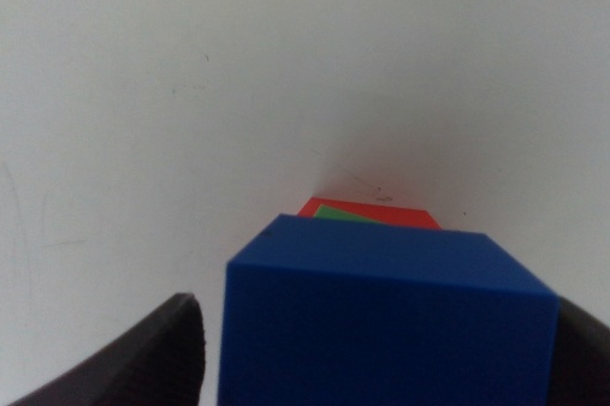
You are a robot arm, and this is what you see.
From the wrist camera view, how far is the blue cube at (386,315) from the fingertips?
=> 0.032 m
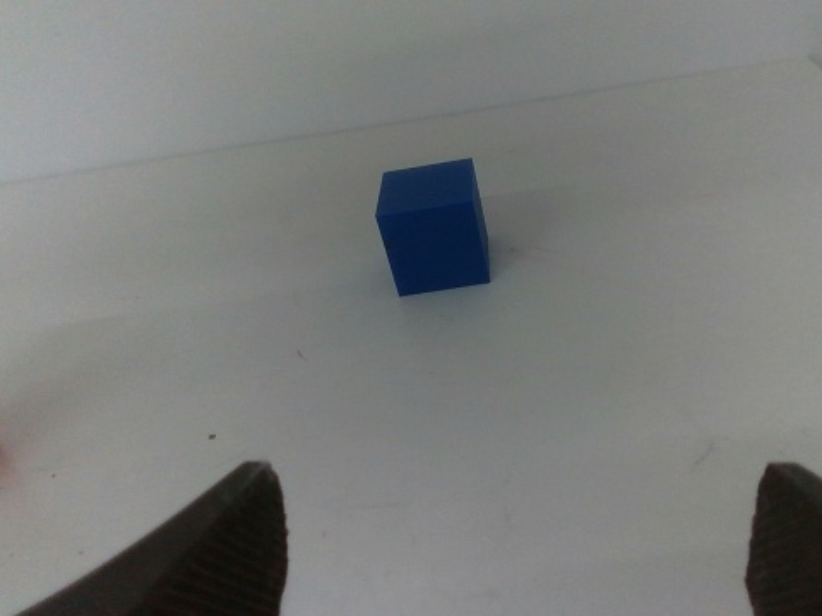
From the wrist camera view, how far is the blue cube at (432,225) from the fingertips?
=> 0.291 m
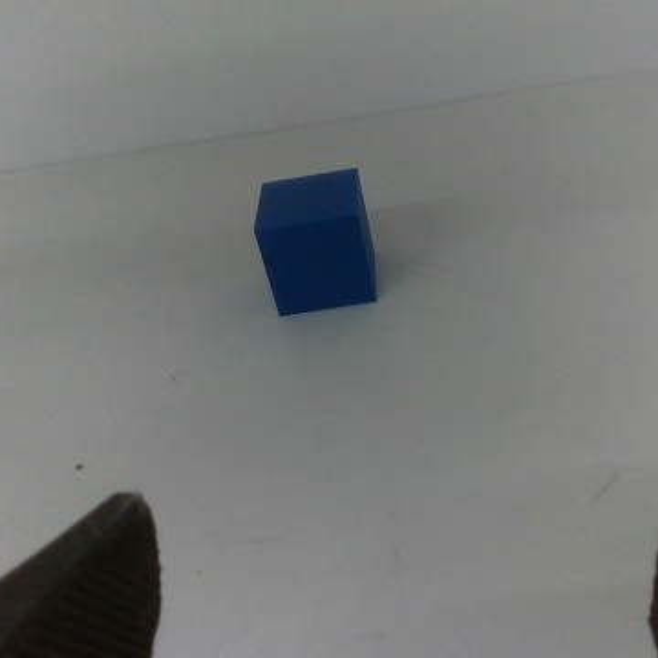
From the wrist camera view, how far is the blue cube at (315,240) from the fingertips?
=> 0.290 m
